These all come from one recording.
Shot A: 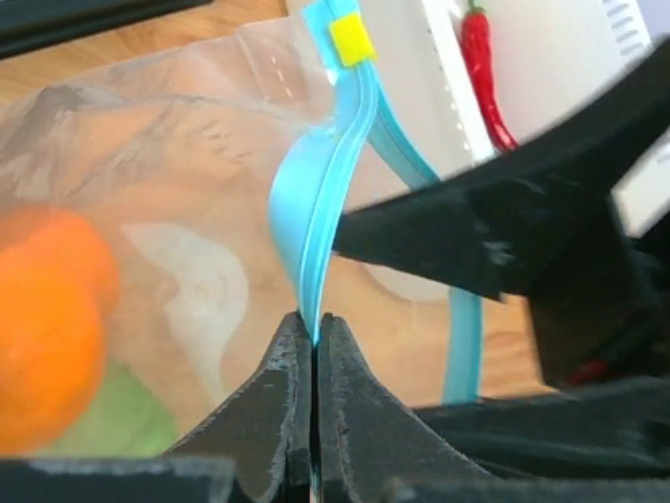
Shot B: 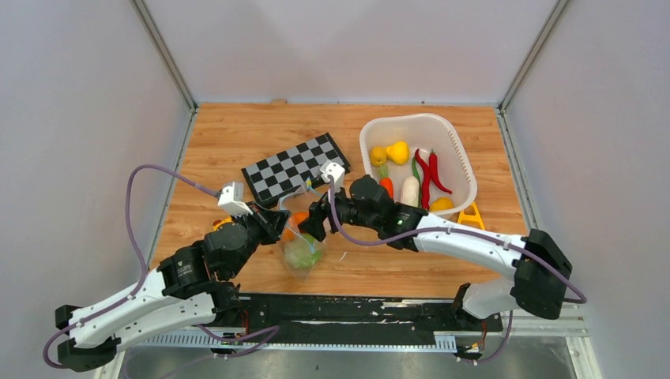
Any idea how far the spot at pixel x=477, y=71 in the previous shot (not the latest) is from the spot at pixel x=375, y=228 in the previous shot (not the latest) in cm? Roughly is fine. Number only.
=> 45
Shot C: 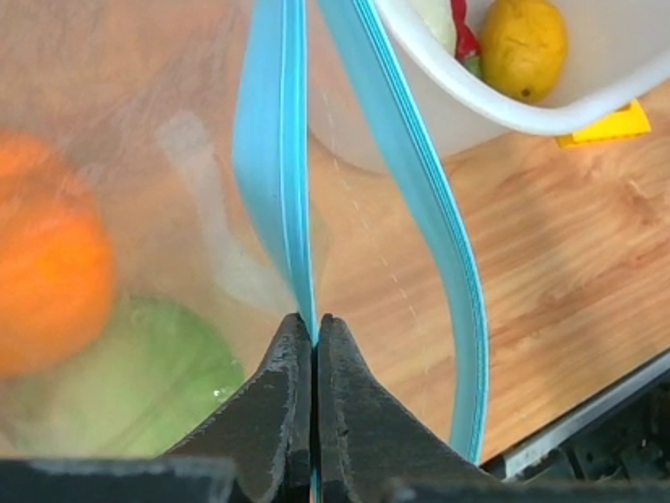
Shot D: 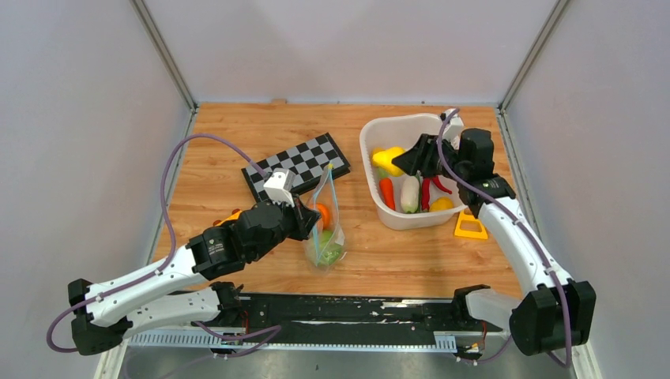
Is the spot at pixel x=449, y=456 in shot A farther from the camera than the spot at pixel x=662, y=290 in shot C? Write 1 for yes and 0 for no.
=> 0
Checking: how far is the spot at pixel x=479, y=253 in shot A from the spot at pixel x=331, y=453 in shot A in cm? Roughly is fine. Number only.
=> 16
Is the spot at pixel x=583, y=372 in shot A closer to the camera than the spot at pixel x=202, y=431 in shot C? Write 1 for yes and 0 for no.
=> 0
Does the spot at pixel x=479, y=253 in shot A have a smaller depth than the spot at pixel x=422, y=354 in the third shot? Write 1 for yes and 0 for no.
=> 1
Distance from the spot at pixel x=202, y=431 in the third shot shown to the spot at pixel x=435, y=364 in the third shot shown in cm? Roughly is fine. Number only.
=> 37
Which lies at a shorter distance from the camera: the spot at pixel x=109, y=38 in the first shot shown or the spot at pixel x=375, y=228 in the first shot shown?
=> spot at pixel x=375, y=228 in the first shot shown
